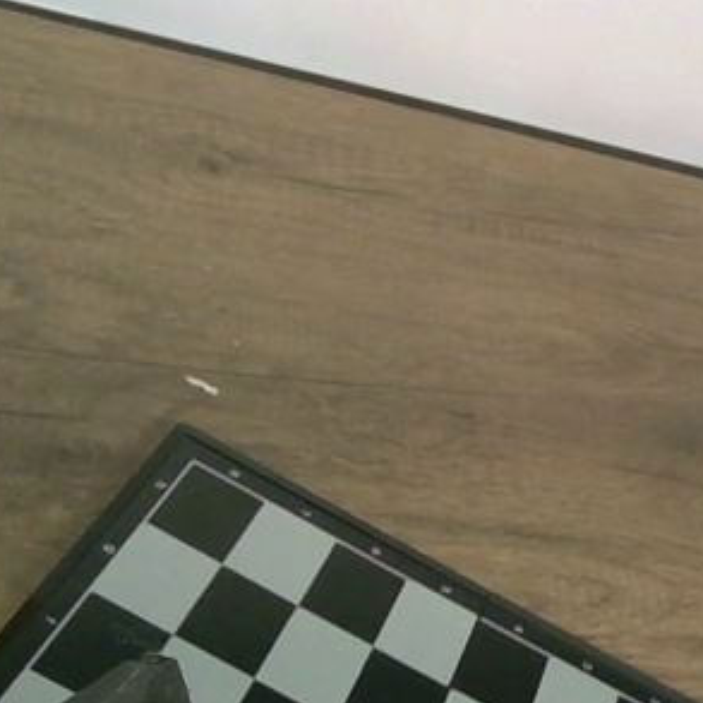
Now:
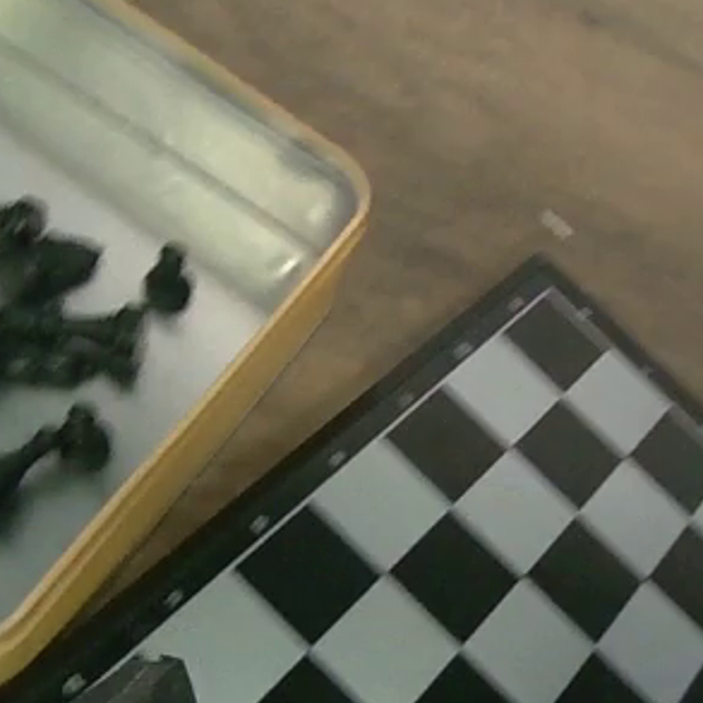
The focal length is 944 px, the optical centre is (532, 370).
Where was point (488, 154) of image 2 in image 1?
[118, 333]
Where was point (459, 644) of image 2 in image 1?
out of view
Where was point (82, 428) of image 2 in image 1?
out of view
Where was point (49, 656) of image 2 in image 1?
out of view
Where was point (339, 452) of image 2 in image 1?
out of view
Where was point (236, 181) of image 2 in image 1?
out of view
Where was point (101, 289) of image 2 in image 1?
out of view
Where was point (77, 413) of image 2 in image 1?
out of view
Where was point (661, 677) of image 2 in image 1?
out of view
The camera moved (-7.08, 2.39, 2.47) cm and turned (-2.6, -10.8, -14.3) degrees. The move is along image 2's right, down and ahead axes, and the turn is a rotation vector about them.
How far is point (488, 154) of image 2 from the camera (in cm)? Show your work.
Same point in image 1: (118, 333)
Lens distortion: small
Without the rotation = (118, 333) rotated by (2.6, 10.8, 14.3) degrees = (338, 219)
Parallax in x = 338 − 488 = -150 px
Pixels from centre = 338 − 532 = -194 px
Depth = (focal length × move right − pixels from centre × move ahead) ÷ parallax = (944 × (-7.08) − (-194) × 2.47) ÷ (-150) = (-6683.52 − (-479.18)) ÷ (-150) = -6204.34 ÷ (-150) = 41.4 cm
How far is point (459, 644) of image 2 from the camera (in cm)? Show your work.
Same point in image 1: out of view, so can't triangulate
Depth ≈ 27.9 cm
